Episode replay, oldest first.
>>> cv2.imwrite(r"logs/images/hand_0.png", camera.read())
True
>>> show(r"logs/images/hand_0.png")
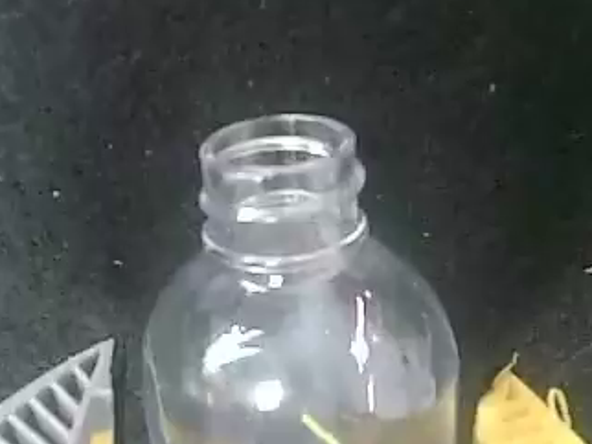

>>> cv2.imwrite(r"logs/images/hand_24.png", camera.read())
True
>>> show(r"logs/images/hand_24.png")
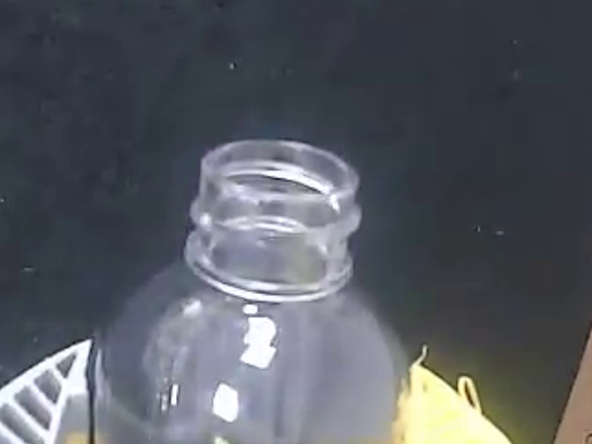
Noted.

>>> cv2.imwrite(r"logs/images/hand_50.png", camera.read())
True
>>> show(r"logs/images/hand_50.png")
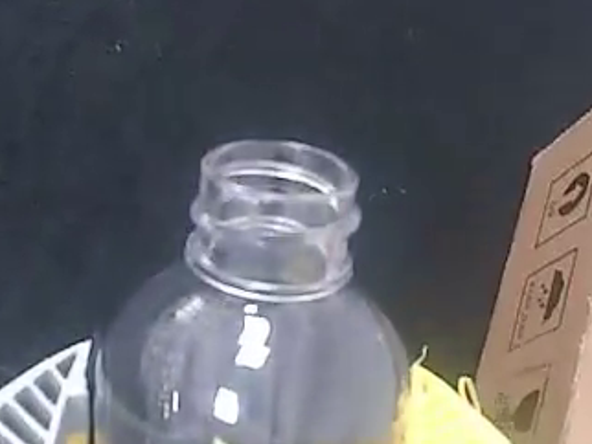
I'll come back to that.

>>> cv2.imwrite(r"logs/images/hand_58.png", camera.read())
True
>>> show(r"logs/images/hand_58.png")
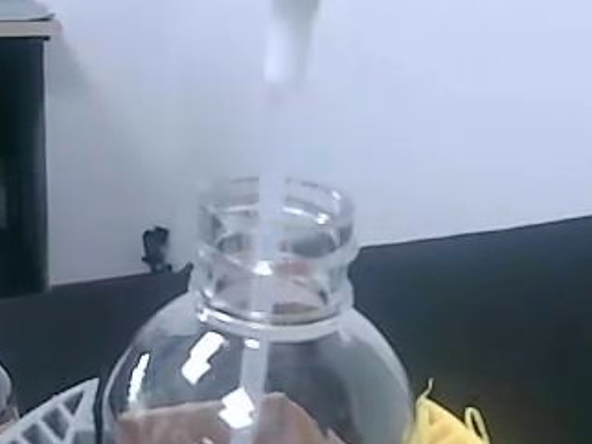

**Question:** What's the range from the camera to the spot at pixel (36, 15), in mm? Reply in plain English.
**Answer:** The spot at pixel (36, 15) lies at roughly 1588 mm from the camera.

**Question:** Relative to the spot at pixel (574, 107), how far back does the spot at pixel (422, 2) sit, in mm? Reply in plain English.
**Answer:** The spot at pixel (422, 2) is more remote from the camera than the spot at pixel (574, 107) by 165 mm.

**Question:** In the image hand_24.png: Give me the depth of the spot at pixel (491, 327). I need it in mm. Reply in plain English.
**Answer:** The spot at pixel (491, 327) lies at roughly 238 mm from the camera.

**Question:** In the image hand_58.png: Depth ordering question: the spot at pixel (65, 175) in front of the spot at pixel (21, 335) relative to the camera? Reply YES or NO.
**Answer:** NO

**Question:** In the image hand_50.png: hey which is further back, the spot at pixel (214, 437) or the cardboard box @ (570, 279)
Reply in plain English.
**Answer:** Between the spot at pixel (214, 437) and the cardboard box @ (570, 279), the greater distance from the camera belongs to the cardboard box @ (570, 279).

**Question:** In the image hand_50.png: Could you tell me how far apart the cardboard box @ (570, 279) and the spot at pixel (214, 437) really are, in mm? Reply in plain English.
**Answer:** The 3D distance between the cardboard box @ (570, 279) and the spot at pixel (214, 437) comes to 133 mm.

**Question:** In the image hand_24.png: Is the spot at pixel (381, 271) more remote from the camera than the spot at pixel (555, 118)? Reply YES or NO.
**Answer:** NO

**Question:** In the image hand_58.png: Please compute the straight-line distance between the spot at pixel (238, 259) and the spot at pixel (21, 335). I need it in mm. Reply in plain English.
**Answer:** The spot at pixel (238, 259) and the spot at pixel (21, 335) are 374 mm apart.

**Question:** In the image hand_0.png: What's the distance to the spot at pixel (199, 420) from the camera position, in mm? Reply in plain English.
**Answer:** The camera sees the spot at pixel (199, 420) at a depth of 107 mm.

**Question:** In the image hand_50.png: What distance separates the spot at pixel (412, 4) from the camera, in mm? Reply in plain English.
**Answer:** The spot at pixel (412, 4) sits 278 mm from the camera.

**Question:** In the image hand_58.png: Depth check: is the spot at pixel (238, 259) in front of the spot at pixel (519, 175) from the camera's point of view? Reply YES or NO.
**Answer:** YES

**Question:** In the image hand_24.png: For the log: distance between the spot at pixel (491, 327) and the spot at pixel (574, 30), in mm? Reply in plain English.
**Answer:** A straight line from the spot at pixel (491, 327) to the spot at pixel (574, 30) would be 112 mm long.

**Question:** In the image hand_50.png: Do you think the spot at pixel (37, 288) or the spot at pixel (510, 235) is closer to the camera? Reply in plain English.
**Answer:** Comparing the spot at pixel (37, 288) with the spot at pixel (510, 235), the nearer to the camera is the spot at pixel (37, 288).

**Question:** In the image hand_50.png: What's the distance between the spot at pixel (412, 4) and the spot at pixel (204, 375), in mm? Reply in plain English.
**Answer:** Taking depth into account, the spot at pixel (412, 4) and the spot at pixel (204, 375) are 199 mm apart.

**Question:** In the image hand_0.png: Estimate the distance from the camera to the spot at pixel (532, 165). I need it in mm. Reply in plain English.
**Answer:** The spot at pixel (532, 165) appears at a camera distance of 134 mm.

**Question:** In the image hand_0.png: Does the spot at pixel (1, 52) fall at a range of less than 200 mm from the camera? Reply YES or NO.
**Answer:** YES

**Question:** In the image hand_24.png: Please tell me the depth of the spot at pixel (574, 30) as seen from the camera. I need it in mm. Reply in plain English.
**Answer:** The distance between the lens and the spot at pixel (574, 30) is 289 mm.

